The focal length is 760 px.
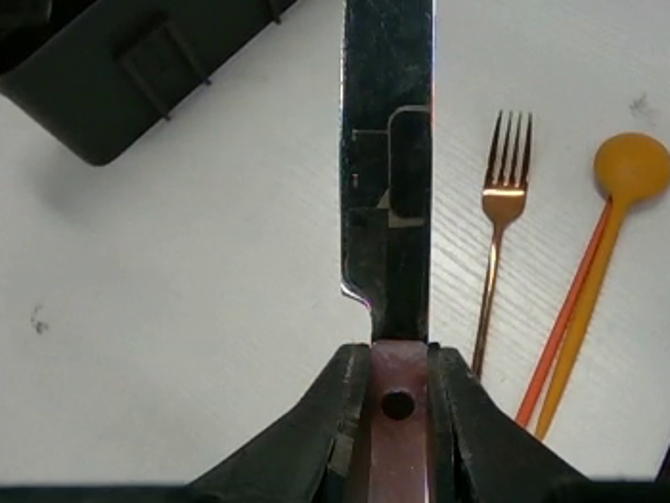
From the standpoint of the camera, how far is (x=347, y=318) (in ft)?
1.306

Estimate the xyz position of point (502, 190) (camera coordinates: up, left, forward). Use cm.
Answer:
(3.3, -9.1, 40.2)

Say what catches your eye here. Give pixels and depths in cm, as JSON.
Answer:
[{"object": "black cutlery caddy", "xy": [175, 12], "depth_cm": 41.5}, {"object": "orange spoon", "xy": [628, 169], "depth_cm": 38.9}, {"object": "copper fork", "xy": [500, 213], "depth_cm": 39.9}, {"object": "tabletop", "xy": [79, 299], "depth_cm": 43.4}]

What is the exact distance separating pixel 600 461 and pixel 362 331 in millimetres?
134

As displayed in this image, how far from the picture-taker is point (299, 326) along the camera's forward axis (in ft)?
1.319

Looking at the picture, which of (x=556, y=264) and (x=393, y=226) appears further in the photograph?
(x=556, y=264)

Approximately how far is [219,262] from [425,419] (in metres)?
0.305

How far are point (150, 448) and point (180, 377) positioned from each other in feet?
0.127

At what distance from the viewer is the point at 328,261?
0.412 m

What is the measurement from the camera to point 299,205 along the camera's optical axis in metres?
0.427

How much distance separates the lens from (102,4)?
37.7 cm

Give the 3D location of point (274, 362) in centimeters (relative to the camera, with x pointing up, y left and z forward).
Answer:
(-5.8, 3.1, 39.8)

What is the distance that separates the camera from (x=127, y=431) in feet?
1.315

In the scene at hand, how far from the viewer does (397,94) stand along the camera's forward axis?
0.457ft

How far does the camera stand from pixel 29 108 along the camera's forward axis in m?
0.399

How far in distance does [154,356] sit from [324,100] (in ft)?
0.575

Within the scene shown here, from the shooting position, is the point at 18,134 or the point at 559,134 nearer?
the point at 559,134

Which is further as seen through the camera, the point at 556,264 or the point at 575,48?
the point at 575,48
